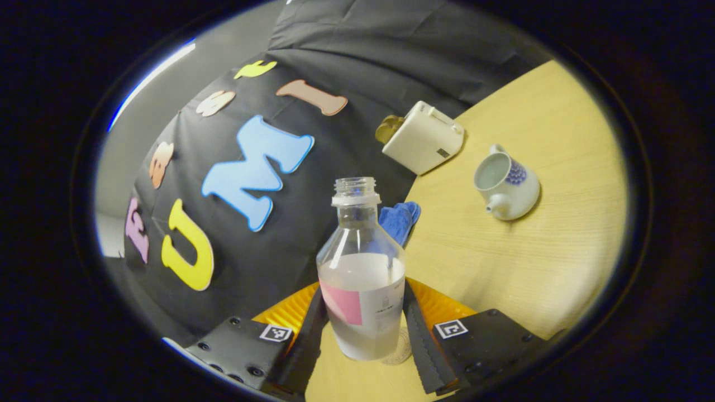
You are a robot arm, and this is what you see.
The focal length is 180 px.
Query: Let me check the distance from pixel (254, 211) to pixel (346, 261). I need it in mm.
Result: Somewhere around 482 mm.
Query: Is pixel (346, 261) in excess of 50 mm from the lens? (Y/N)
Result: Y
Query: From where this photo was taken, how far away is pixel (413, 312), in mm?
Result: It's roughly 84 mm from the lens.
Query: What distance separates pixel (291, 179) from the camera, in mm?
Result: About 510 mm from the camera.
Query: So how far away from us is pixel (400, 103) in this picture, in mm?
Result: Estimated at 592 mm.
